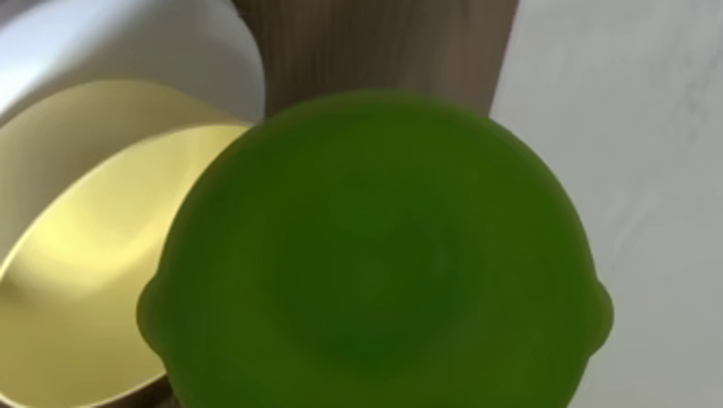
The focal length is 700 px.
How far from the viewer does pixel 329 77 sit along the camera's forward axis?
0.39 m

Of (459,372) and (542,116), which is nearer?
(459,372)

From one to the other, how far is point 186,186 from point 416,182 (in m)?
0.22

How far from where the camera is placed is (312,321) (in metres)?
0.07

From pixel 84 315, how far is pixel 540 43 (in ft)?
1.25

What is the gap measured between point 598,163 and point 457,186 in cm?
49.8

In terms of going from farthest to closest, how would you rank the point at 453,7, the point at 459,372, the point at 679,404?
the point at 679,404 > the point at 453,7 > the point at 459,372

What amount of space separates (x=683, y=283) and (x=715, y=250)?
1.88 inches

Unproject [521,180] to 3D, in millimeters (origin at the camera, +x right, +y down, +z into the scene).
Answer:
(17, -2, 74)

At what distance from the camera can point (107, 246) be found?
0.892 ft

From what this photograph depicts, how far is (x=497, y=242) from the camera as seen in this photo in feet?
0.24

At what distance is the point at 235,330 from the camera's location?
0.240 ft

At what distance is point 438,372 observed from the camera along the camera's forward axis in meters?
0.07

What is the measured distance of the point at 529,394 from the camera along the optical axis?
72 mm

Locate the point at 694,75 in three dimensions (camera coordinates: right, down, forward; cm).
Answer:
(21.1, -8.1, 44.1)

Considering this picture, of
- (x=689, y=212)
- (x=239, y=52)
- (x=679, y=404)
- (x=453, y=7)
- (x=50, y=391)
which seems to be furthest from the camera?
(x=679, y=404)

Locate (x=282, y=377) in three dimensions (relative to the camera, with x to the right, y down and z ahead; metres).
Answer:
(-0.008, 0.018, 0.072)

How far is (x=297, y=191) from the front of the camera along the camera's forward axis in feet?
0.24

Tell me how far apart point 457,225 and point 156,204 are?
0.22 meters

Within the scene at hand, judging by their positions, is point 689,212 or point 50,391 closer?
point 50,391

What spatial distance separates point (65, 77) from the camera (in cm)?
21.2

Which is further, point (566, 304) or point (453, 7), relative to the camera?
point (453, 7)

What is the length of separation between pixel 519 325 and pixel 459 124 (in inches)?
0.88
